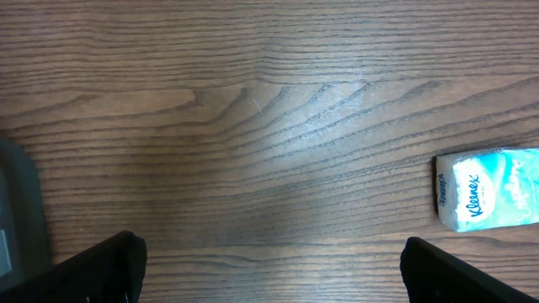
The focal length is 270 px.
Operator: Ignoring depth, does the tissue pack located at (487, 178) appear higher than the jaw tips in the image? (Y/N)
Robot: Y
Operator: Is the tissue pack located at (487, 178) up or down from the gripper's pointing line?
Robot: down
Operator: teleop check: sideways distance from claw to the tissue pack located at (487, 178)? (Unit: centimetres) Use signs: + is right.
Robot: 14.9
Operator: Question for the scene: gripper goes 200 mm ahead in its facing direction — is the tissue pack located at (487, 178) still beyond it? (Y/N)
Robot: N
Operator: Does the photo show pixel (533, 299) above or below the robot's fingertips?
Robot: below
